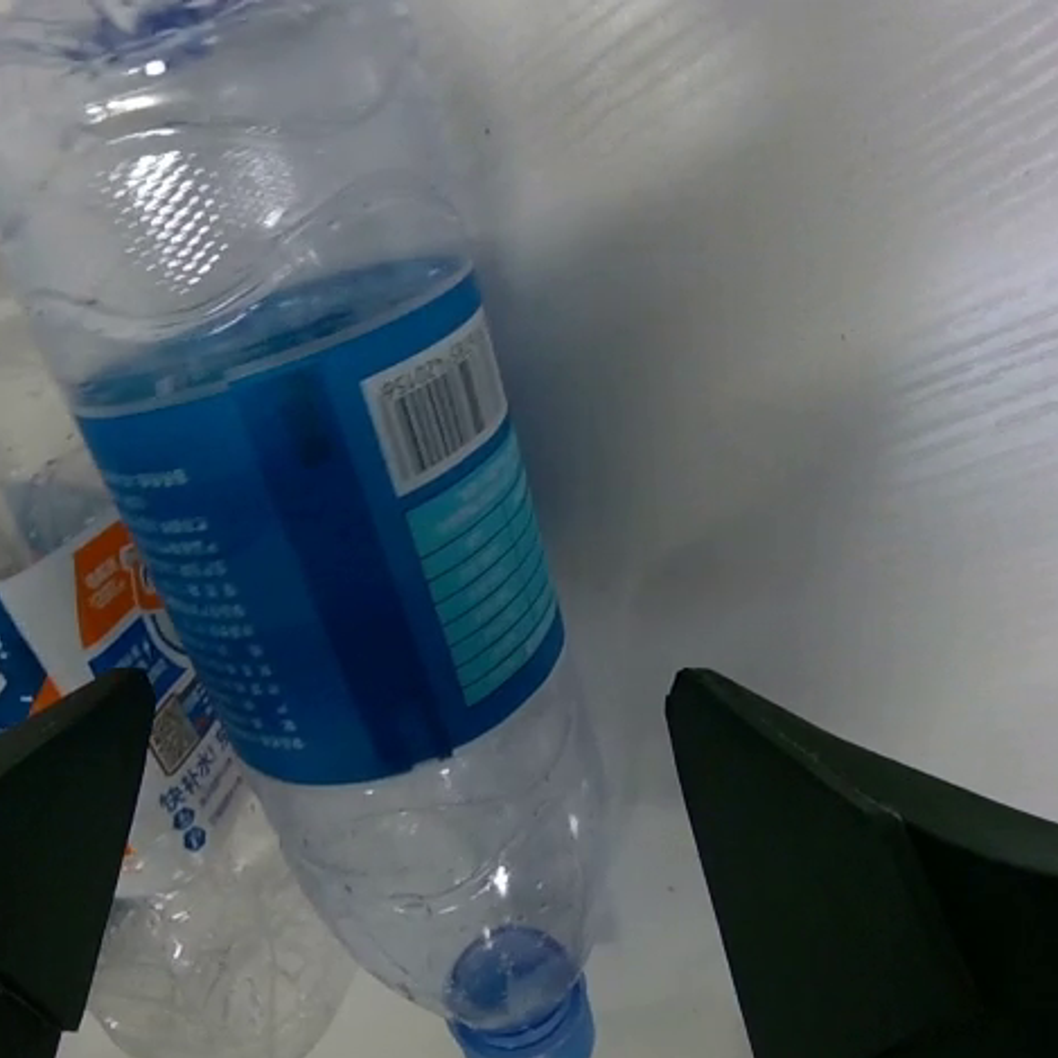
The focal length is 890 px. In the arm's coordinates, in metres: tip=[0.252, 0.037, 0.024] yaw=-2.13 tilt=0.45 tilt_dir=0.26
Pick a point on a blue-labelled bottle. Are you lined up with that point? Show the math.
Blue-labelled bottle: at (206, 186)
Where the gripper would land: (408, 681)
Offset right in the image ≈ -0.020 m
Offset up in the image ≈ 0.079 m
Image right, in the arm's axes = (cos(yaw), sin(yaw)) = (cos(-2.13), sin(-2.13)) = (-0.531, -0.848)
Image up, in the arm's axes = (-sin(yaw), cos(yaw)) = (0.848, -0.531)
Move = offset right * image right + offset up * image up = -0.020 * (-0.531, -0.848) + 0.079 * (0.848, -0.531) = (0.078, -0.025) m
Goal = tip + move = (0.252, 0.037) + (0.078, -0.025) = (0.330, 0.012) m
Length of the move = sqrt(0.078^2 + (-0.025)^2) = 0.082 m
Lined up (within 0.02 m)? 0.082 >= 0.02, so no
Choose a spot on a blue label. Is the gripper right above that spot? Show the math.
Blue label: at (325, 508)
Where the gripper would land: (408, 681)
Offset right in the image ≈ -0.004 m
Offset up in the image ≈ 0.041 m
Image right, in the arm's axes = (cos(yaw), sin(yaw)) = (cos(-2.13), sin(-2.13)) = (-0.531, -0.848)
Image up, in the arm's axes = (-sin(yaw), cos(yaw)) = (0.848, -0.531)
Move = offset right * image right + offset up * image up = -0.004 * (-0.531, -0.848) + 0.041 * (0.848, -0.531) = (0.037, -0.018) m
Goal = tip + move = (0.252, 0.037) + (0.037, -0.018) = (0.289, 0.019) m
Length of the move = sqrt(0.037^2 + (-0.018)^2) = 0.041 m
Lined up (within 0.02 m)? 0.041 >= 0.02, so no
